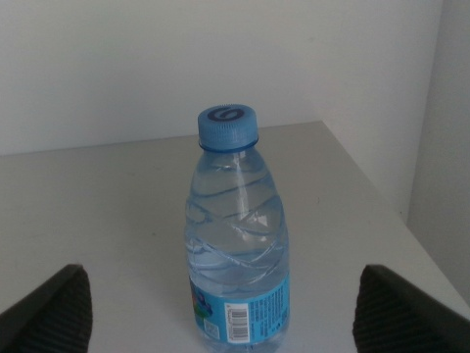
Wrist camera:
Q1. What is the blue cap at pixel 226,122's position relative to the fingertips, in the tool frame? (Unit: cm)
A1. right 0.6, up 1.8 and forward 12.1

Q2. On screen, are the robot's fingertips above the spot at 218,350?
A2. yes

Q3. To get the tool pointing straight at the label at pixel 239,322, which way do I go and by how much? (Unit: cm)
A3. right 1.6 and down 10.4

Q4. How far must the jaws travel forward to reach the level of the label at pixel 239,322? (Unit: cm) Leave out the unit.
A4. 12.0

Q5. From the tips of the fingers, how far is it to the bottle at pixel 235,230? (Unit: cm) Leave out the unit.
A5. 12.7

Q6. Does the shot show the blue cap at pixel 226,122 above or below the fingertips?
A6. above

